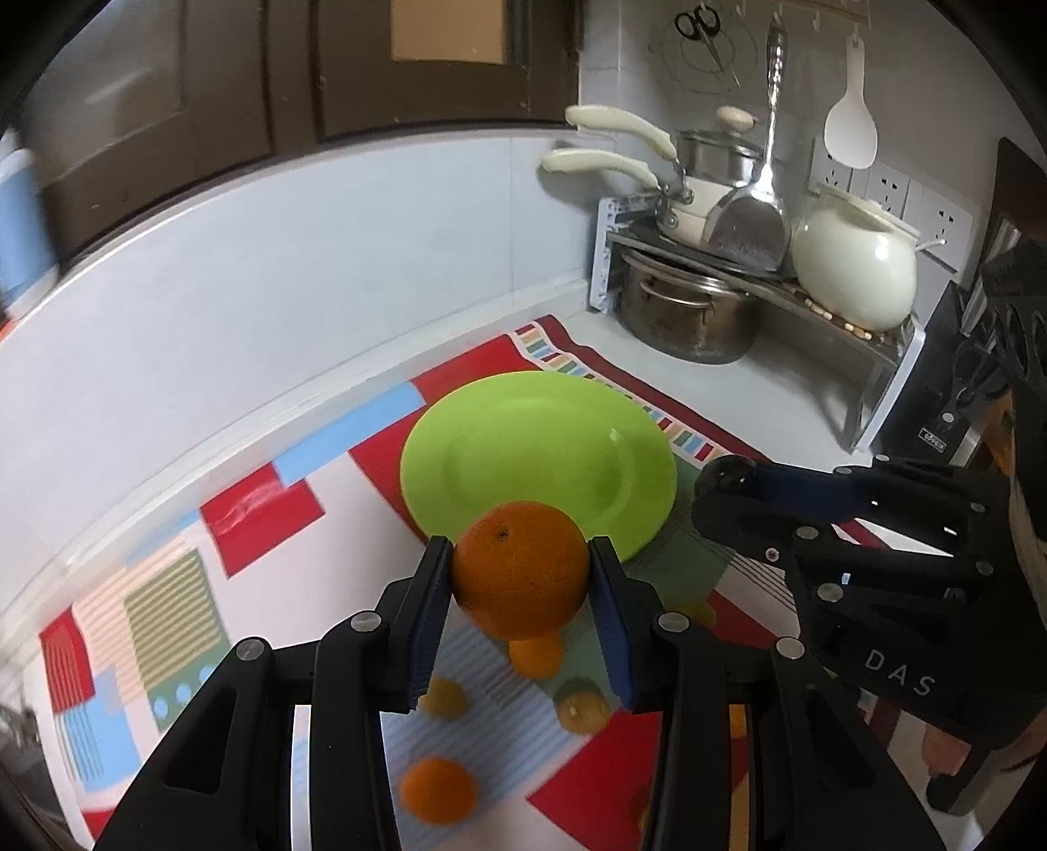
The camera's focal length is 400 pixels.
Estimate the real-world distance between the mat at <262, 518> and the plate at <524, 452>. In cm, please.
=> 23.4 cm.
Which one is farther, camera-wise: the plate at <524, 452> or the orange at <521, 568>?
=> The plate.
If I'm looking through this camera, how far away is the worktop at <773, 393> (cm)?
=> 41.9 cm.
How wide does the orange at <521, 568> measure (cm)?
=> 3.6 cm.
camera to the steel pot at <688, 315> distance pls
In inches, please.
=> 16.3 in.
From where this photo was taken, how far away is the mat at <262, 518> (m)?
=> 0.286 m.
